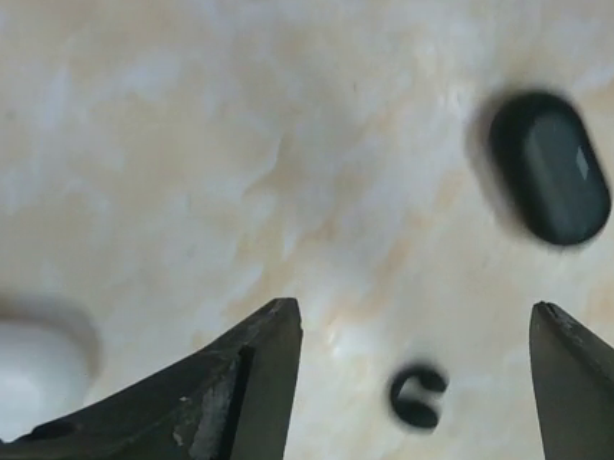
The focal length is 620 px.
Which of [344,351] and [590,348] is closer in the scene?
[590,348]

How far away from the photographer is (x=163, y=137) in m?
0.23

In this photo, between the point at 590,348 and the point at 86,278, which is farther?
the point at 86,278

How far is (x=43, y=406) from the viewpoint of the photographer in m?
0.21

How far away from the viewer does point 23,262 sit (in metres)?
0.23

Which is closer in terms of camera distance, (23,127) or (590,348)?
(590,348)

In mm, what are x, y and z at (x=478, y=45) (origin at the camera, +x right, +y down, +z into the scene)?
(68, -73, 239)

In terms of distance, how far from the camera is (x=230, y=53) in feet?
0.75

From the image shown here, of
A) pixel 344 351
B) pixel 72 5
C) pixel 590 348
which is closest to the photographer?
pixel 590 348

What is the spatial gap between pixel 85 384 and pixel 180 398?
5.91 inches

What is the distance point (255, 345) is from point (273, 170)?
13.0 cm

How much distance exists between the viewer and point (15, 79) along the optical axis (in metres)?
0.22

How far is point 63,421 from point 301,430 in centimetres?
17.8

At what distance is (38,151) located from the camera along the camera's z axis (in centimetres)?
22.7

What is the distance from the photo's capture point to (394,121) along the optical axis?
23.9cm

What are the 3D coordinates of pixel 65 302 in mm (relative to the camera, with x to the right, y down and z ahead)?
(-84, 26, 235)

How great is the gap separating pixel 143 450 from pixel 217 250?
0.17m

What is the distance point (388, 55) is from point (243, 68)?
0.05m

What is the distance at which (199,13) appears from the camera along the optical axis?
0.744 ft

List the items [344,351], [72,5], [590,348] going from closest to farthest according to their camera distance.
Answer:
[590,348], [72,5], [344,351]

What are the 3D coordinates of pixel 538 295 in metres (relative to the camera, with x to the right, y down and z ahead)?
(0.100, 0.028, 0.257)

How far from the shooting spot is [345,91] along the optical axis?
0.774 ft

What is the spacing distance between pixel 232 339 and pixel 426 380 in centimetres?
15.0
